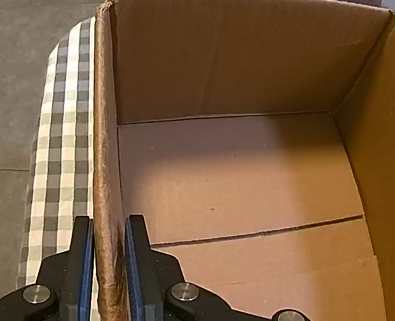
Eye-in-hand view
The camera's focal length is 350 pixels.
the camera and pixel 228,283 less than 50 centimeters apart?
Yes.
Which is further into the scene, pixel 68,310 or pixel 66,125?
Pixel 66,125.
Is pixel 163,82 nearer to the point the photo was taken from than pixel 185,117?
Yes.
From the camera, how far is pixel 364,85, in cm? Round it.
23 centimeters.
